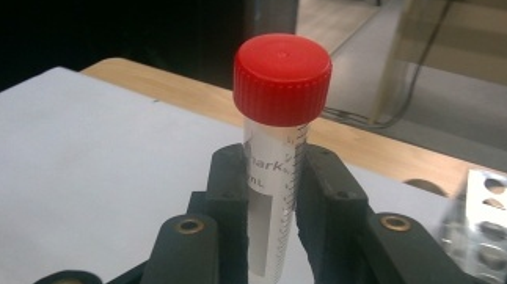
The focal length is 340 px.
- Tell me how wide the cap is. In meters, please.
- It's about 0.019 m across.
